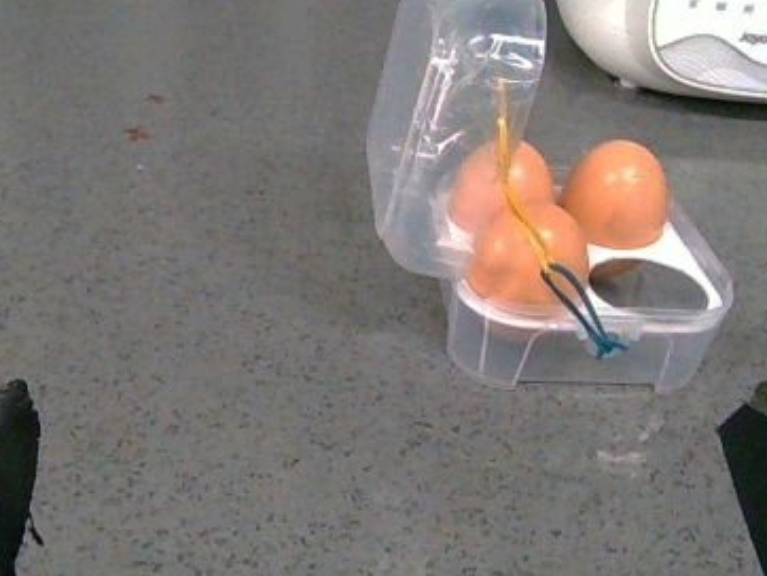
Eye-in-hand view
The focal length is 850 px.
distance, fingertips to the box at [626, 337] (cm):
21.3
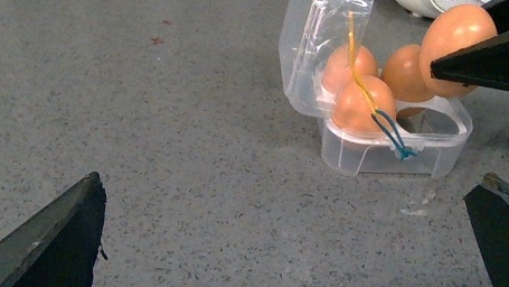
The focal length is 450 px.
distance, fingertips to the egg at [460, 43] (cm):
19.2
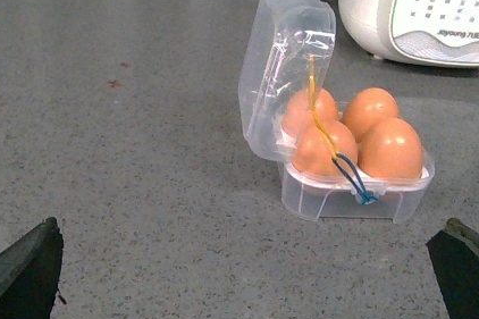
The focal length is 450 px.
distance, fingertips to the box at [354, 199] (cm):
21.6
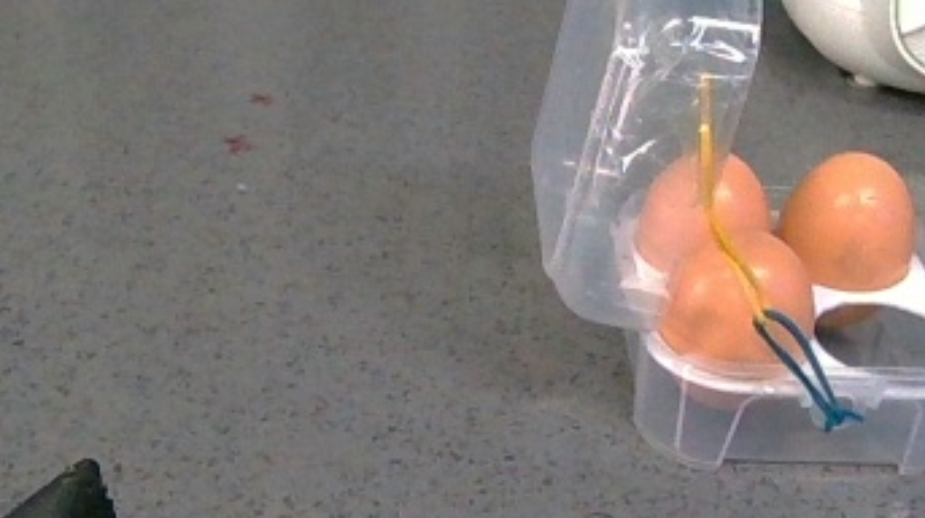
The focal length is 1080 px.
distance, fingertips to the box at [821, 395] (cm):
20.3
